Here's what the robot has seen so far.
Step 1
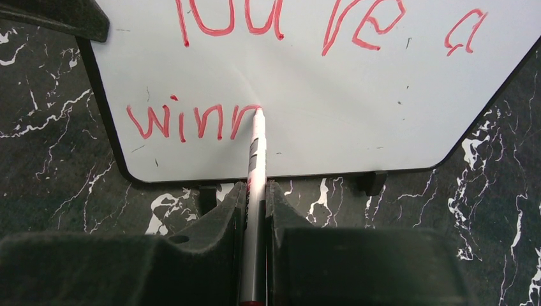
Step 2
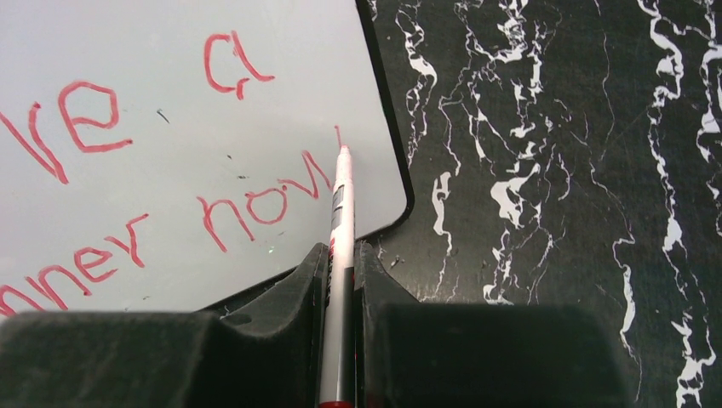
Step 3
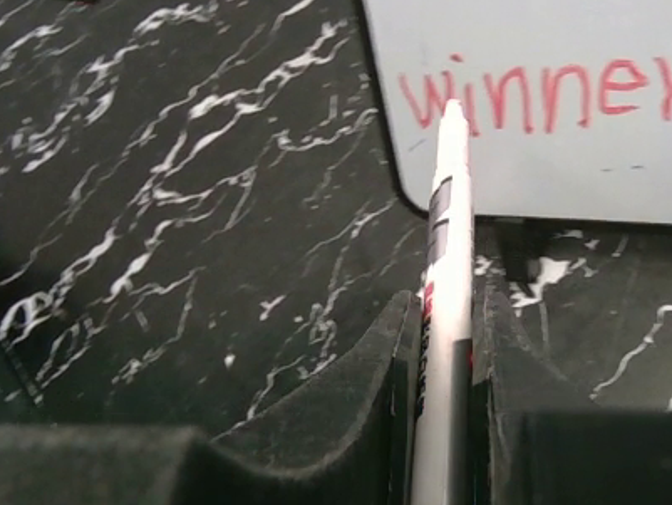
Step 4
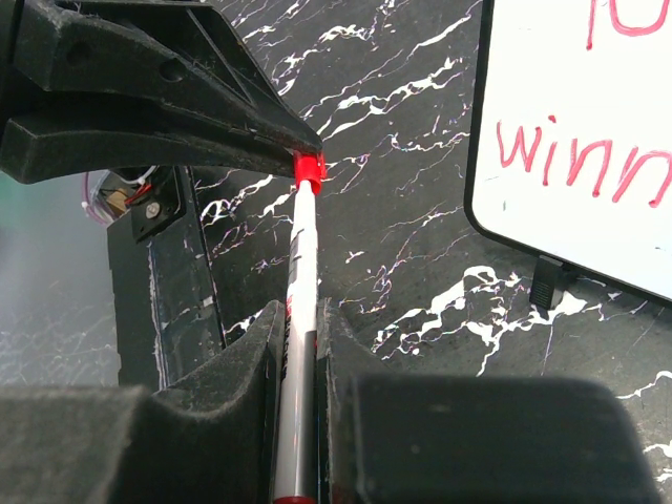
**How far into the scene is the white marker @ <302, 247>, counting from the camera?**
0.160 metres

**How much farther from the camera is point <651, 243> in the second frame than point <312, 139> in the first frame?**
0.057 metres

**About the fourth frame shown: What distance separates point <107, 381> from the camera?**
0.424 metres

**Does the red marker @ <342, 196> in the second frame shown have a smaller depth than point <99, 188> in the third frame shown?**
yes

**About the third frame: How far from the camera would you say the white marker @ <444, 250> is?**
0.150 metres

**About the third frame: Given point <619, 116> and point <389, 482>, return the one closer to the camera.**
point <389, 482>

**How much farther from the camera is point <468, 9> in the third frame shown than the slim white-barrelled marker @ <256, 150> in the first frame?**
0.128 metres

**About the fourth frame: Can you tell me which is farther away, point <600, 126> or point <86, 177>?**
point <86, 177>

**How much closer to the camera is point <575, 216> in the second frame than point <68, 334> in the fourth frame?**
0.201 metres

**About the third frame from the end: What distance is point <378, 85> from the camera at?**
0.193 metres

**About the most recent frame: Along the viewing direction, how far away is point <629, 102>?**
0.201 metres

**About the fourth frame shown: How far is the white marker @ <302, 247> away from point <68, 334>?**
0.438 metres

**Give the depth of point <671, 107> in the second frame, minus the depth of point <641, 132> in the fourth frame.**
0.108 metres

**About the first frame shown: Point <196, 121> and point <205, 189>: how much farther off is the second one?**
0.043 metres

